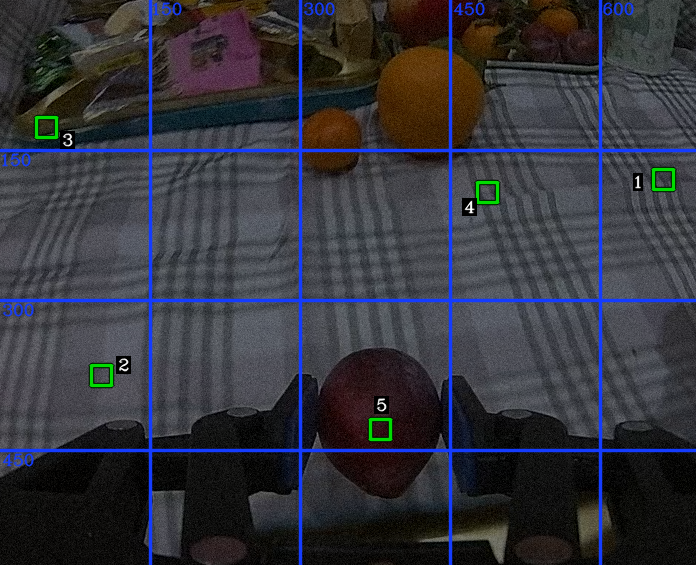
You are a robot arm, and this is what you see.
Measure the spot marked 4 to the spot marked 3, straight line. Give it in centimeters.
Straight-line distance, the spot marked 4 to the spot marked 3: 31.9 cm.
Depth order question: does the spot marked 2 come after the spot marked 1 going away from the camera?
no
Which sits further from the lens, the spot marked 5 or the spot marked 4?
Of the pair the spot marked 4 and the spot marked 5, the one farther out is the spot marked 4.
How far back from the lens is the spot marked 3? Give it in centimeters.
The spot marked 3 appears at a camera distance of 35.4 cm.
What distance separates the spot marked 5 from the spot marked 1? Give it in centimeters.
Going straight from the spot marked 5 to the spot marked 1 covers 31.6 cm.
